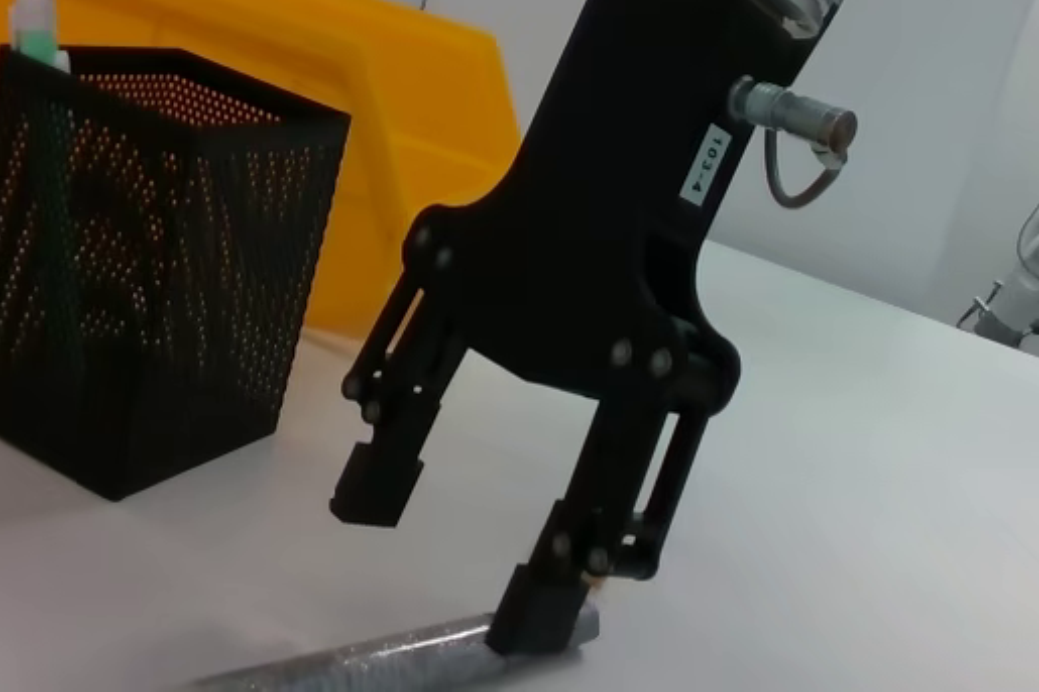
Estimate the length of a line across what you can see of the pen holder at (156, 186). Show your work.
Real size ≈ 14.0 cm
Edge pixels: (86, 484), (182, 53)
Apparent size = √((182 − 86)² + (484 − 53)²) = 442 px
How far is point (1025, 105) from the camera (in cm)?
245.3
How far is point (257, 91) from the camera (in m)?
0.391
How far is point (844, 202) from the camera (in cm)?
84.7
